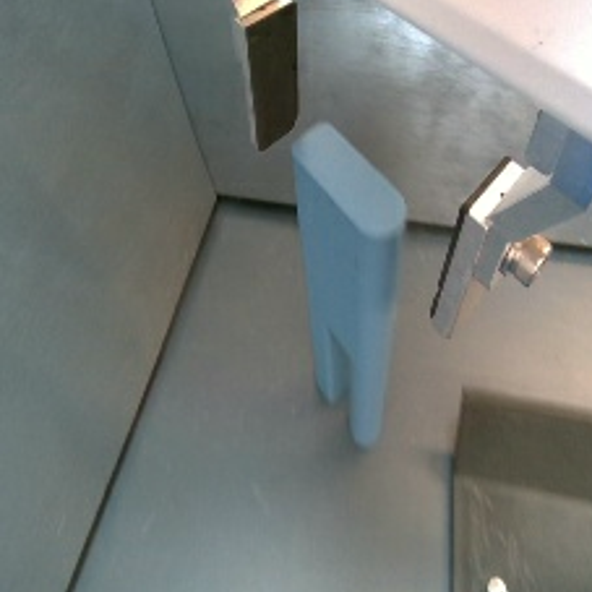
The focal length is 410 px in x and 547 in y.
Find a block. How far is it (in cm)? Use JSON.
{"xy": [350, 220], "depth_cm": 14.3}
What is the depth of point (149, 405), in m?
0.278
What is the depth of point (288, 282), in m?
0.320
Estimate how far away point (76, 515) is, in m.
0.233
